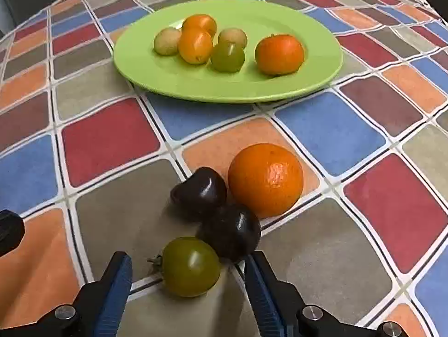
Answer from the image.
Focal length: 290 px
> Hauling the round orange near (266, 179) over to the small green tomato near (190, 266), which side of the round orange near (266, 179) is the trailing side, right or left?
A. left B. right
B. right
> Nudging the round lime-green plate near (313, 80) so it sits further from the image's vertical centre line means moving it which way, right or left?
A. right B. left
A. right
> Which of the round orange near (266, 179) or the small green tomato near (190, 266) sits with a smaller gap to the image's lower border?
A. the round orange B. the small green tomato
B. the small green tomato
> If you trim the photo inward from its right edge, which gets cut off first, the small green tomato near (190, 266) or the round orange near (266, 179)?
A. the small green tomato B. the round orange
B. the round orange
> Treating the image as a 2D array with row 0 at the bottom, is the small green tomato near (190, 266) in a higher-numbered row than the round orange near (266, 179)?
A. no B. yes
A. no
